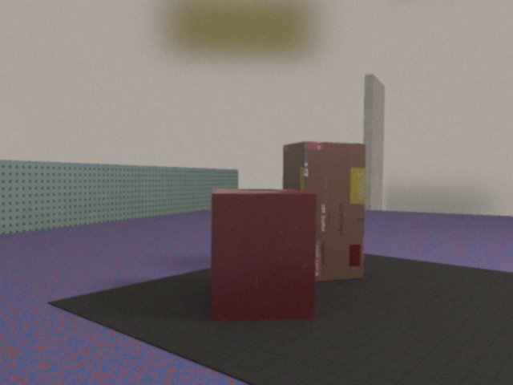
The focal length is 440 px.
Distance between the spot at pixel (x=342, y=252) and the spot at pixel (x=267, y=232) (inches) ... 4.9
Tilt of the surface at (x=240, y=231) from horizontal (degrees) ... 90
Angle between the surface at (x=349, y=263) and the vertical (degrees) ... 0
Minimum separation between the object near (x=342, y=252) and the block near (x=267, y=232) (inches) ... 0.6
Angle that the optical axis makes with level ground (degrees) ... 2
